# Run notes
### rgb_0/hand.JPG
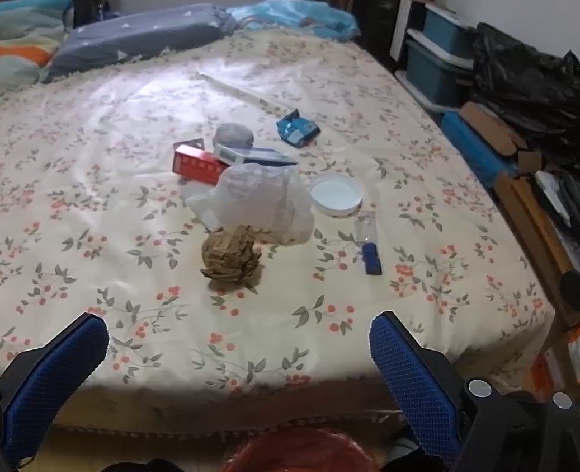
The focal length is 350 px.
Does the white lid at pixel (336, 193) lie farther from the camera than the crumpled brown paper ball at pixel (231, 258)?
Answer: yes
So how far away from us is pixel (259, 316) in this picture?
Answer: 0.411 meters
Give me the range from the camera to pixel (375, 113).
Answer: 0.767 meters
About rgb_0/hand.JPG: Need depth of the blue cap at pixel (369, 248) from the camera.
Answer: 0.482 meters
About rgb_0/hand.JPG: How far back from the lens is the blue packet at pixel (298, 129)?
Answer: 0.652 meters
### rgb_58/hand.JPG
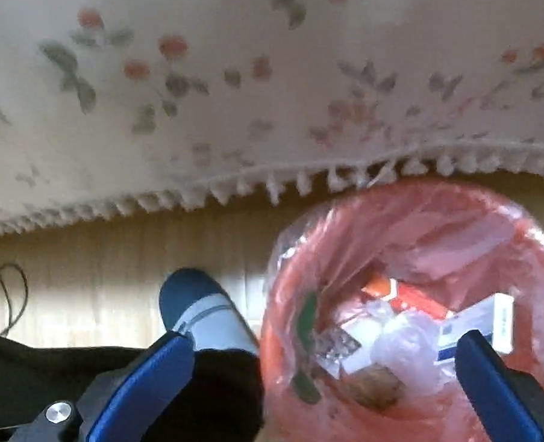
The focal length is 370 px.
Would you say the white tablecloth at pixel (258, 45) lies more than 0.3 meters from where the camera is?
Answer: no
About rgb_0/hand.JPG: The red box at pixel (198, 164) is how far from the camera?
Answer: 0.516 meters
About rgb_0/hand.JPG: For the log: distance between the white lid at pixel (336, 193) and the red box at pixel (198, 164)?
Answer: 0.229 meters
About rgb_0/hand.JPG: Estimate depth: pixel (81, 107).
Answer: 0.734 meters
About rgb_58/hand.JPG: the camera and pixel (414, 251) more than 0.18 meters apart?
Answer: yes
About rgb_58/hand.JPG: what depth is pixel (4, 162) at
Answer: 0.211 meters
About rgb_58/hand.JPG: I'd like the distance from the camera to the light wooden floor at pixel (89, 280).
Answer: 0.616 meters
